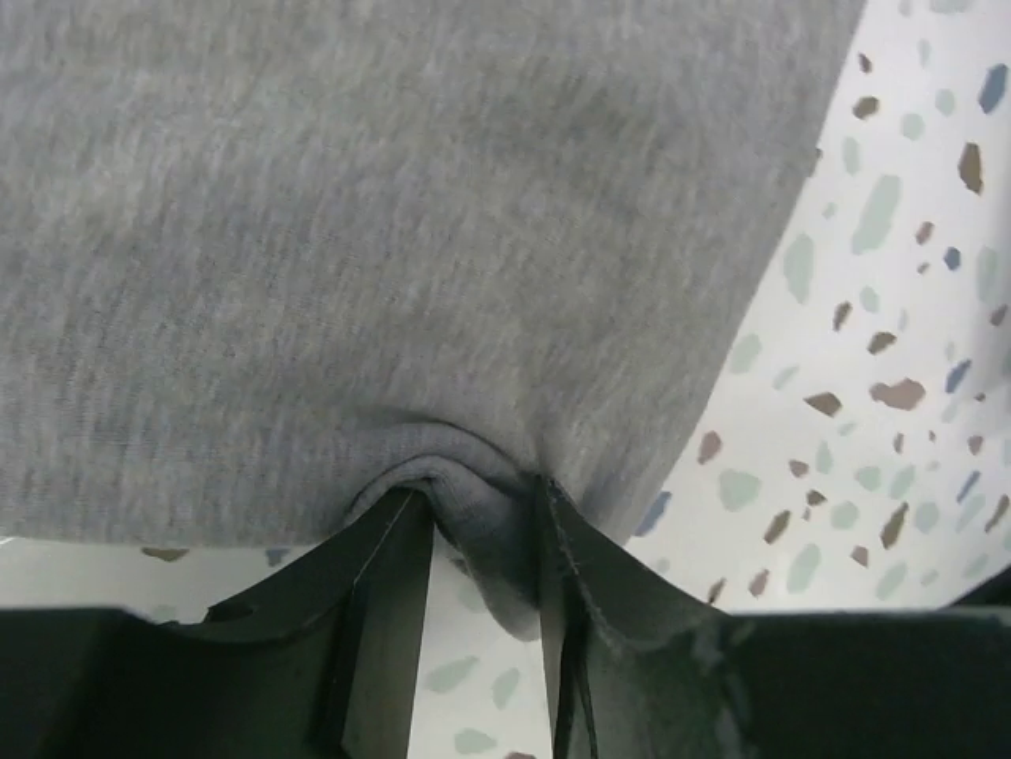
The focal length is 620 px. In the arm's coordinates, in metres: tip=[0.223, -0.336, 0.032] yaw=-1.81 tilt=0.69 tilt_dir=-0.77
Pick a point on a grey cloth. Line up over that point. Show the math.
Grey cloth: pixel (476, 237)
Where the gripper would land: (481, 486)
Offset right in the picture ≈ 0.001 m
Offset up in the picture ≈ 0.058 m
Picture right, in the arm's axes = (cos(yaw), sin(yaw)) = (cos(-1.81), sin(-1.81)) = (-0.237, -0.972)
Picture up, in the arm's axes = (-sin(yaw), cos(yaw)) = (0.972, -0.237)
Move = offset right × picture right + offset up × picture up = 0.001 × (-0.237, -0.972) + 0.058 × (0.972, -0.237) = (0.056, -0.015) m
Goal = tip + move = (0.223, -0.336) + (0.056, -0.015) = (0.279, -0.351) m
Length of the move = √(0.056² + (-0.015)²) = 0.058 m
Lined up before the move (within 0.02 m)? 0.058 ≥ 0.02, so no
